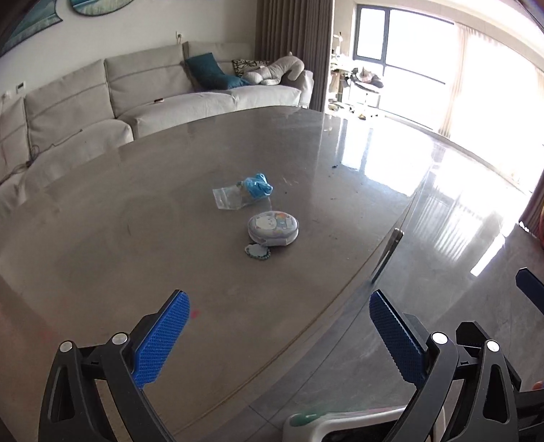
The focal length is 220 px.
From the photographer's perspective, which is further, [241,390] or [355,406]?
[355,406]

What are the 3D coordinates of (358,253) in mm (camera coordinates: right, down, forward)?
(96, 35, 232)

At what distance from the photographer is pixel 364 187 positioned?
346 mm

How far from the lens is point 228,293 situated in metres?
0.19

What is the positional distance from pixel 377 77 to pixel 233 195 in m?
3.67

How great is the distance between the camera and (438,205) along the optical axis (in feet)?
3.71

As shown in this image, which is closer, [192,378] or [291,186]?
[192,378]

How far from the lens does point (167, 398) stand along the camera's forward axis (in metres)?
0.11

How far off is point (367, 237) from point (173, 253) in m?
0.23

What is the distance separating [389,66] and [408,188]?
392.1 centimetres

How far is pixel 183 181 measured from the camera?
13.40 inches

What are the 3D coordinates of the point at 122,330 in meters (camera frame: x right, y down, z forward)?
(-0.135, 0.096, 0.147)

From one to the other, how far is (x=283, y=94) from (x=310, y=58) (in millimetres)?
700

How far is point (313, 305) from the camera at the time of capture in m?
0.18

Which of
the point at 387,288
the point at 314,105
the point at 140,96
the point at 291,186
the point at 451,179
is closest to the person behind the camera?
the point at 291,186

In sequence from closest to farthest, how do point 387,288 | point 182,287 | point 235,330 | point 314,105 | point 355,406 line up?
point 235,330
point 182,287
point 355,406
point 387,288
point 314,105

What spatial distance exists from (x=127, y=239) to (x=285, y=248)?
0.20 m

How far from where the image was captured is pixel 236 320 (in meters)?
0.17

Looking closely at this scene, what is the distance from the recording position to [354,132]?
61.3 centimetres

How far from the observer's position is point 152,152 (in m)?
0.45

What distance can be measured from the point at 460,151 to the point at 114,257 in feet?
13.56

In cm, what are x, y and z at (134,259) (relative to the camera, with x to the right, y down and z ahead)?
(-15.4, 4.1, 21.2)

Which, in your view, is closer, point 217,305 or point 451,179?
point 217,305
